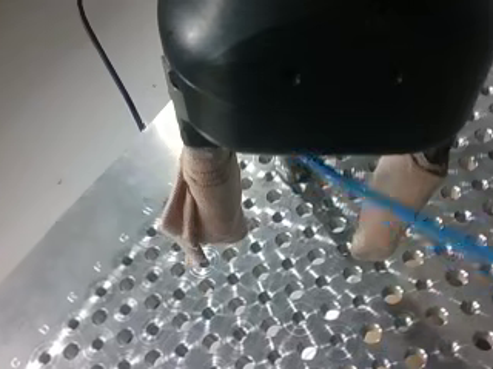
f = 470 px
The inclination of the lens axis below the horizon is 50 deg.
